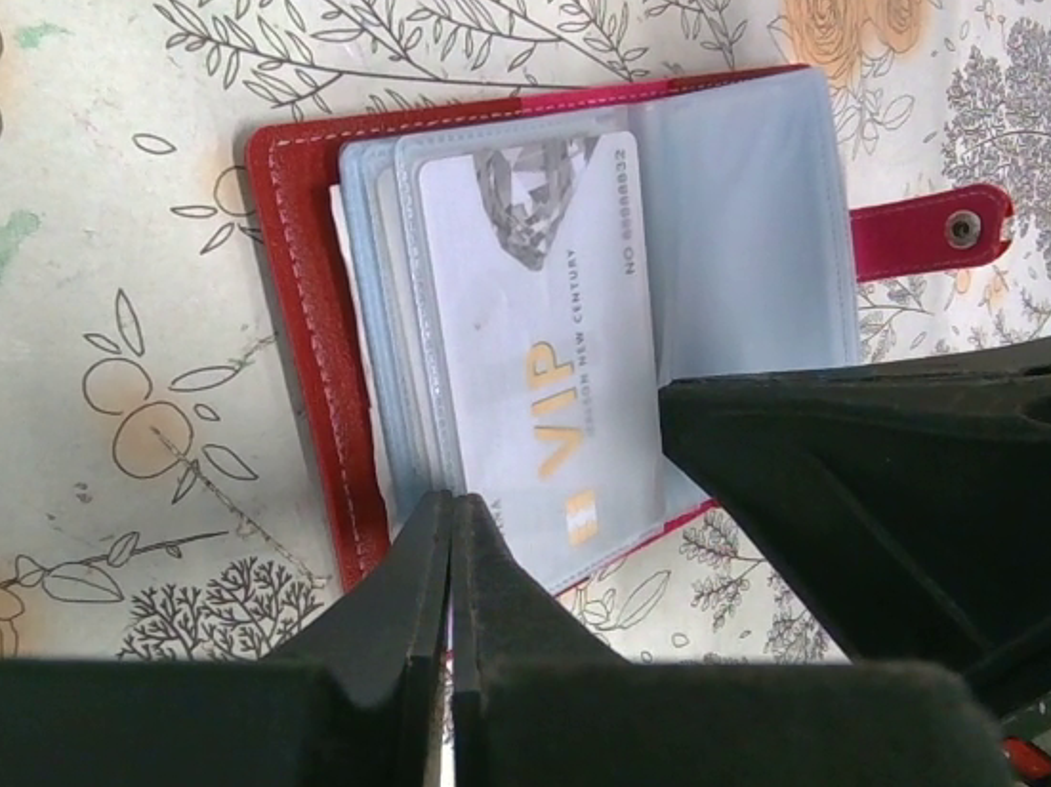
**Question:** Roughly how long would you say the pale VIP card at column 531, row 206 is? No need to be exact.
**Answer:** The object referred to as the pale VIP card at column 531, row 206 is roughly 3 inches long.

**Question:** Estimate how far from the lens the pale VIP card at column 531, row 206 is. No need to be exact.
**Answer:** The pale VIP card at column 531, row 206 has a depth from the camera of 6 inches.

